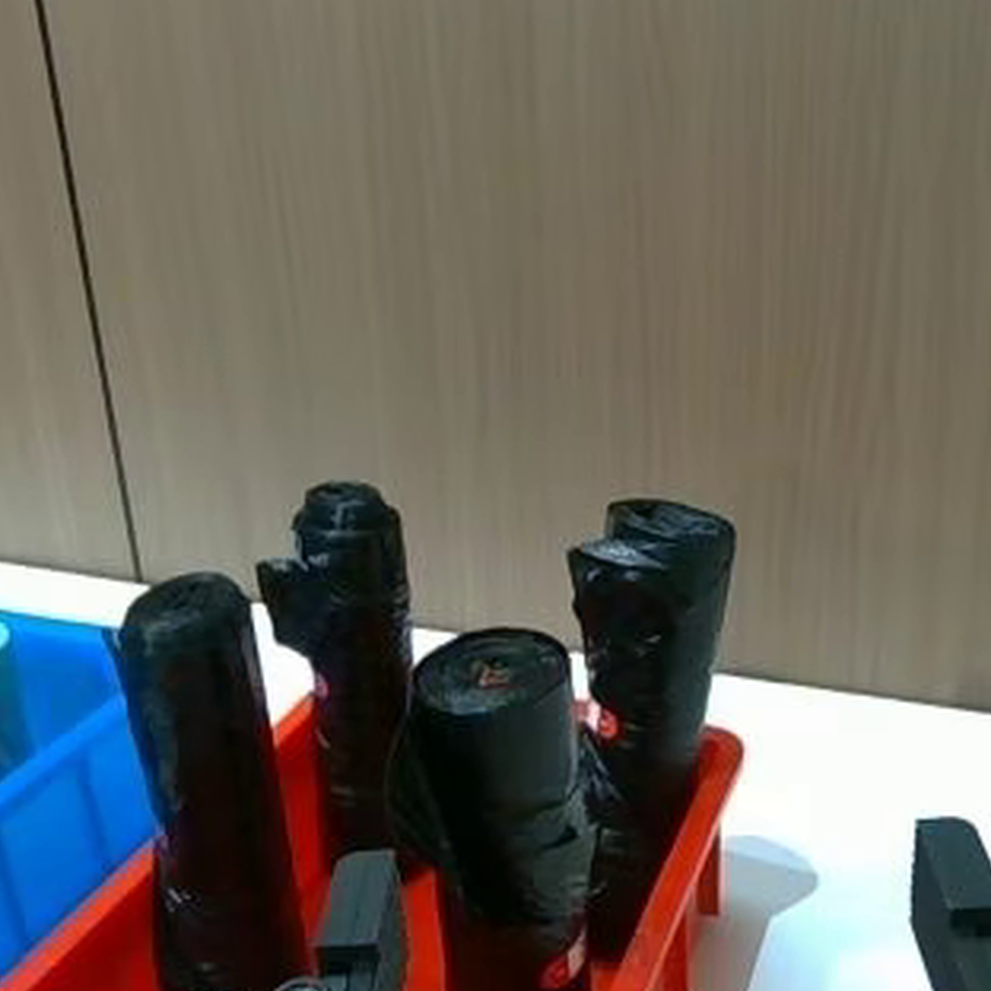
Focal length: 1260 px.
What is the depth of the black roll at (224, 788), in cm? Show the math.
Physical size ≈ 3.7 cm
Edge pixels: (149, 800), (275, 780)
Apparent size = √((275 − 149)² + (800 − 780)²) = 128 px
Depth = focal length × physical size / apparent size = 1260 × 3.7 / 128 = 36.4 cm
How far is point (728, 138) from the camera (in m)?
0.561
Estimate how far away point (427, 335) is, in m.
0.641
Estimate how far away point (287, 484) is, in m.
0.699
